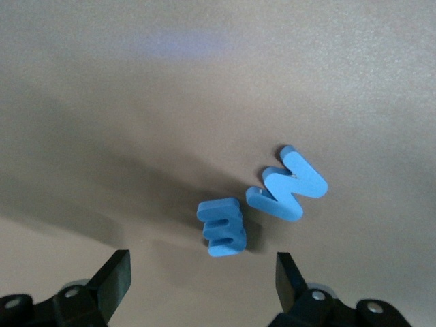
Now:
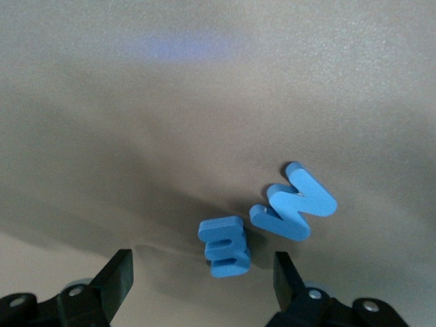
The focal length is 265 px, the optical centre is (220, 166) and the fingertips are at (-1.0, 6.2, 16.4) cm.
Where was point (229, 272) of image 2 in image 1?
[226, 251]
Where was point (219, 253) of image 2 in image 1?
[217, 233]
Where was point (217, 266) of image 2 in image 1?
[215, 245]
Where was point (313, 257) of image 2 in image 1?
[306, 239]
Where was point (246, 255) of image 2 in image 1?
[242, 235]
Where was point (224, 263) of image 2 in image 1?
[221, 243]
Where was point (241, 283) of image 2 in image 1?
[238, 263]
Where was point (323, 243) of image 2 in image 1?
[315, 225]
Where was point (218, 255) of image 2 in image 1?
[215, 234]
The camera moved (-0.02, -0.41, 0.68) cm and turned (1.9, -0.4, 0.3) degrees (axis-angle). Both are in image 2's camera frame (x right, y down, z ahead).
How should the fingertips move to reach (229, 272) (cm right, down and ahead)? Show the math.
In image 1: (226, 251)
Lens distortion: small
Corrected for the turn = (226, 251) rotated by (-1.9, 0.4, -0.3) degrees = (228, 261)
Parallax in y = 261 - 272 = -11 px
Pixels from centre = 261 - 166 = 95 px
Depth = (focal length · move down - pixels from centre · move ahead) / parallax = (265 · (-0.41) - 95 · 0.68) / (-11) = (-108.65 - 64.6) / (-11) = -173.25 / (-11) = 15.8 cm
Right of the camera = (x - centre x) · depth / focal length = (229 - 220) · 15.8 / 265 = 0.5 cm
Down from the camera = (y - centre y) · depth / focal length = (272 - 166) · 15.8 / 265 = 6.3 cm
Offset = (right, down, depth) - fingertips = (0.5, 6.3, 15.8) - (-1.0, 6.2, 16.4) = (1.5, 0.1, -0.6) cm
Between the fingers? yes
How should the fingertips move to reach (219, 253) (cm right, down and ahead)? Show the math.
In image 1: (217, 233)
Lens distortion: small
Corrected for the turn = (217, 233) rotated by (-1.9, 0.4, -0.3) degrees = (219, 242)
Parallax in y = 242 - 253 = -11 px
Pixels from centre = 242 - 166 = 76 px
Depth = (focal length · move down - pixels from centre · move ahead) / parallax = (265 · (-0.41) - 76 · 0.68) / (-11) = (-108.65 - 51.68) / (-11) = -160.33 / (-11) = 14.6 cm
Right of the camera = (x - centre x) · depth / focal length = (219 - 220) · 14.6 / 265 = -0.1 cm
Down from the camera = (y - centre y) · depth / focal length = (253 - 166) · 14.6 / 265 = 4.8 cm
Offset = (right, down, depth) - fingertips = (-0.1, 4.8, 14.6) - (-1.0, 6.2, 16.4) = (0.9, -1.4, -1.8) cm
Between the fingers? maybe
